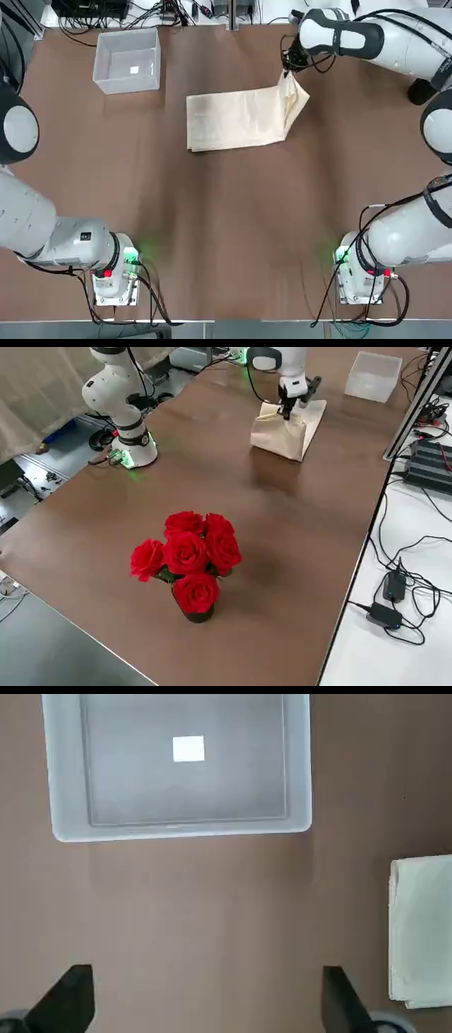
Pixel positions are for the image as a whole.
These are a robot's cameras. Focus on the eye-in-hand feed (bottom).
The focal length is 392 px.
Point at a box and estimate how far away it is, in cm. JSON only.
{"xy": [300, 740], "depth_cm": 49.8}
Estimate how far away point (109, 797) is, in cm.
58.1
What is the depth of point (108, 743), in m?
0.573
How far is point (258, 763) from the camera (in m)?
0.579
